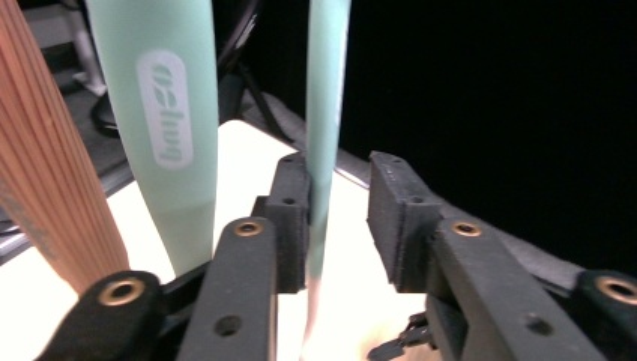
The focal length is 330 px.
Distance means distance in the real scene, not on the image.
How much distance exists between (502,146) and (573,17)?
0.450 metres

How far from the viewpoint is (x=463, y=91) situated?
1135mm

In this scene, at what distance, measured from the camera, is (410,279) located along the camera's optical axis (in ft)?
0.288

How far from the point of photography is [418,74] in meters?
1.170

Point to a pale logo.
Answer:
(169, 119)

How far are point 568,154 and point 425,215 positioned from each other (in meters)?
1.330

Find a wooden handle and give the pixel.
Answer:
[45,173]

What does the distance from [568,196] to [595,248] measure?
11.33 inches

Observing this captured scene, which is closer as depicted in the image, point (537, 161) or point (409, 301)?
point (409, 301)

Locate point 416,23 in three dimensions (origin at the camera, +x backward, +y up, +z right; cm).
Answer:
(-106.4, 51.6, 32.3)

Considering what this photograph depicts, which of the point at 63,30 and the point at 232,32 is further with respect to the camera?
the point at 63,30

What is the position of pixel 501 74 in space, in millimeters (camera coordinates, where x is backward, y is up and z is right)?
(-1048, 344, 590)

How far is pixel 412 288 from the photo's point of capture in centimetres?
8.9

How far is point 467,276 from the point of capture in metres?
0.061

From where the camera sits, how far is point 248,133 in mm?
651

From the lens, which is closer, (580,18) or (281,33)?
(580,18)

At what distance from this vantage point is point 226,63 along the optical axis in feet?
2.484

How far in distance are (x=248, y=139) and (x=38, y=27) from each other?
1.260 meters

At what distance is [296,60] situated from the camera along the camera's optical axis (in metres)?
1.535

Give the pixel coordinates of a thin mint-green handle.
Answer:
(326, 113)
